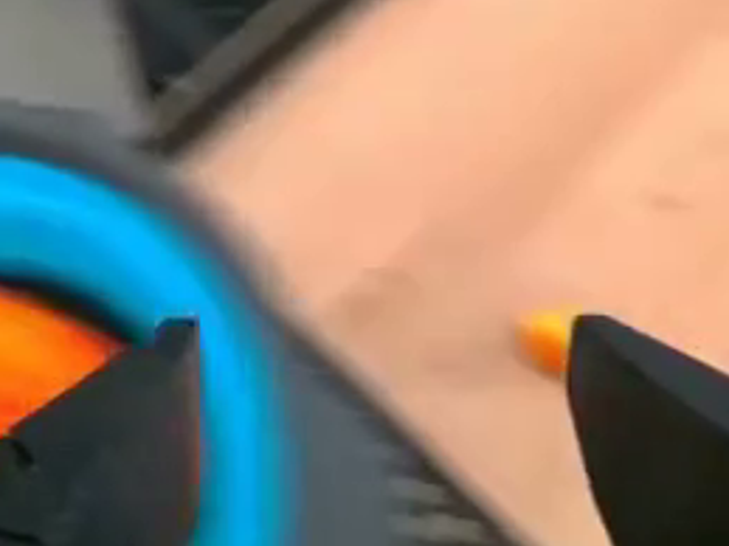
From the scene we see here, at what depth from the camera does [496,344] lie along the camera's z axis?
461 millimetres

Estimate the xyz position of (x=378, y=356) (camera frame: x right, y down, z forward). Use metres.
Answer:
(0.006, 0.040, 0.453)

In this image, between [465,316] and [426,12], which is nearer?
[465,316]

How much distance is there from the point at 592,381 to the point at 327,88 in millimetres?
412

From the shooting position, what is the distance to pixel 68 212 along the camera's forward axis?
10.24 inches

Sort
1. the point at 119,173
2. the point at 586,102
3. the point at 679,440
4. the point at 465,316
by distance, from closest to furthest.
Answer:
the point at 679,440 → the point at 119,173 → the point at 465,316 → the point at 586,102

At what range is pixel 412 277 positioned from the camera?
1.534ft

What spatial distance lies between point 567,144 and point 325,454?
322 millimetres

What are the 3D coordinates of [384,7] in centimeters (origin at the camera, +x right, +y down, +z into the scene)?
(1.1, -15.3, 51.5)

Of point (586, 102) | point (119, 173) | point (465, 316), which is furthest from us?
point (586, 102)

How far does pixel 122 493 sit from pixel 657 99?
49.0cm

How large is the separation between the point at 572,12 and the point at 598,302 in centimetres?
17.3

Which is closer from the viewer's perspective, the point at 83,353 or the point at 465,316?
the point at 83,353

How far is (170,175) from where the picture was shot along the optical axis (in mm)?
242

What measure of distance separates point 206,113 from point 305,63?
64 mm

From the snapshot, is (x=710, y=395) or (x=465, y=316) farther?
(x=465, y=316)

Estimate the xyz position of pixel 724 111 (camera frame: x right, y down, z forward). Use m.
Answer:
(0.200, -0.091, 0.516)

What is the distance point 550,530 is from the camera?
437 mm

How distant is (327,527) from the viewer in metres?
0.219

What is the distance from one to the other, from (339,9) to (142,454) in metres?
0.460

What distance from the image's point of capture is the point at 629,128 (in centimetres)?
50.7

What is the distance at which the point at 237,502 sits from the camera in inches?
9.42

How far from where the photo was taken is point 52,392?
0.242 m
